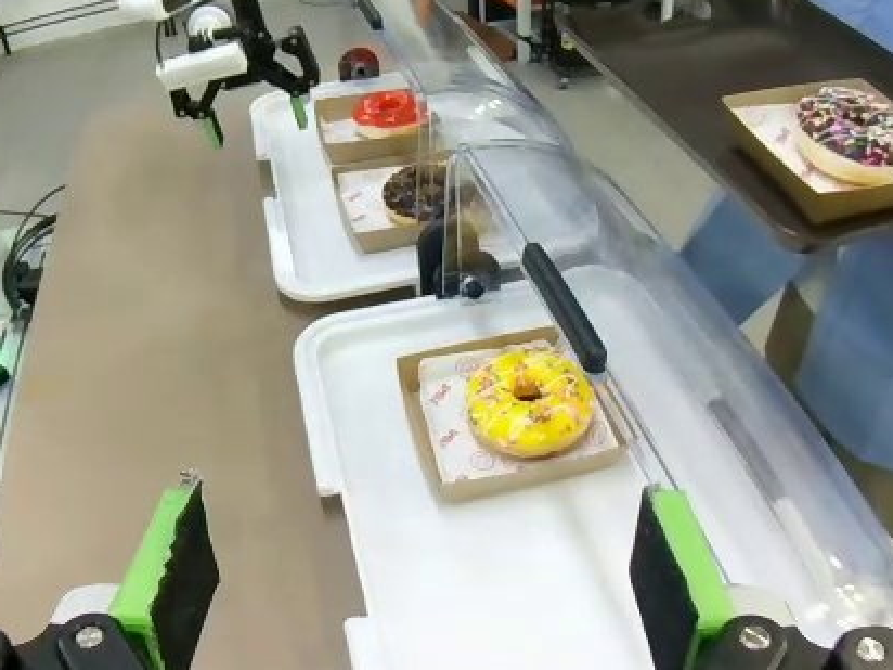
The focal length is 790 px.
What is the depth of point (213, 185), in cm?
89.3
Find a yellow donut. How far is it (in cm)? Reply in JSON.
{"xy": [527, 400], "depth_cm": 56.4}
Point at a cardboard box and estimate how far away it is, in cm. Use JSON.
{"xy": [484, 471], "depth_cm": 54.0}
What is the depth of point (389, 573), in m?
0.483
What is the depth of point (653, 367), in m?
0.607
